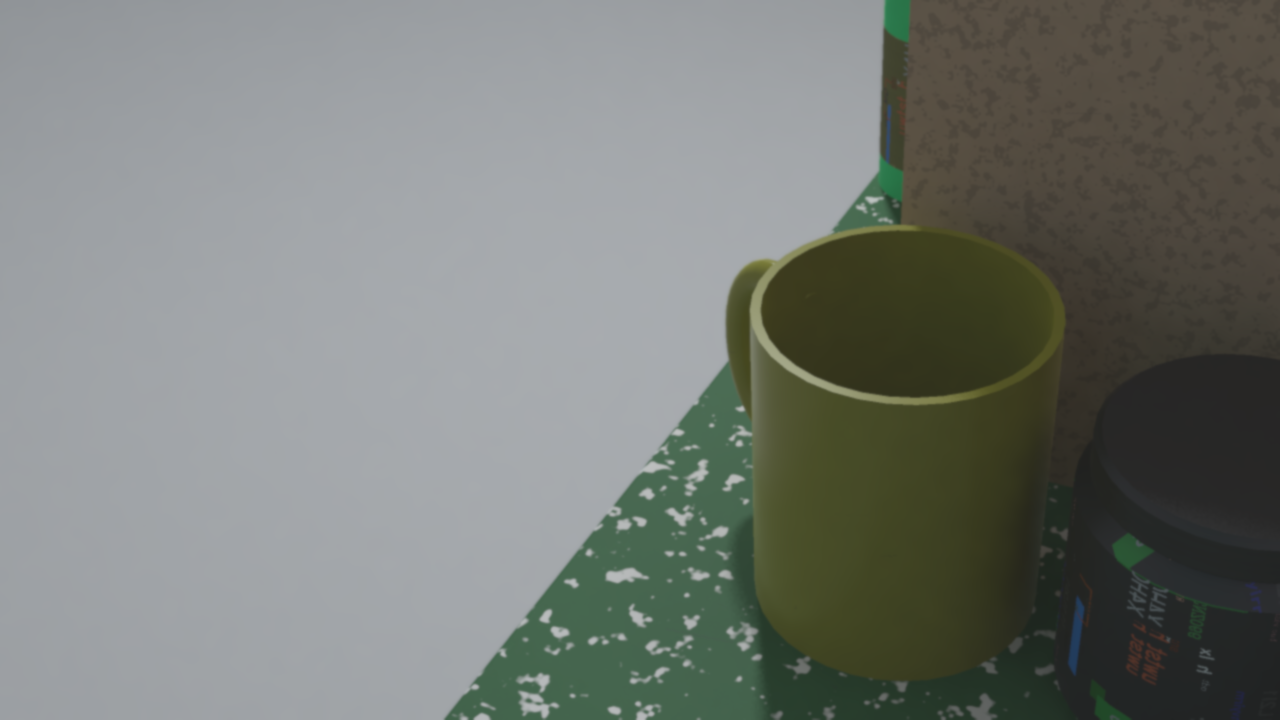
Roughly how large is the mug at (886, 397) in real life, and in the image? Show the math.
Physical span ≈ 13.8 cm
Opposite edges: (856, 675), (905, 225)
Apparent span = √((905 − 856)² + (675 − 225)²) = 453 px
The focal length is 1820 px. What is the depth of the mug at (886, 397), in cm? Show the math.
Depth = focal length × physical span ÷ apparent span = 1820 × 13.8 ÷ 453 = 55.4 cm
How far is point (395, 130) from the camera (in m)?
2.333
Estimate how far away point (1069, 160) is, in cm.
54.9
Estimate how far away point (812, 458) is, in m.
0.514
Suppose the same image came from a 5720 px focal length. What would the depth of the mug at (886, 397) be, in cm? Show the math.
Depth = focal length × physical span ÷ apparent span = 5720 × 13.8 ÷ 453 = 174.3 cm
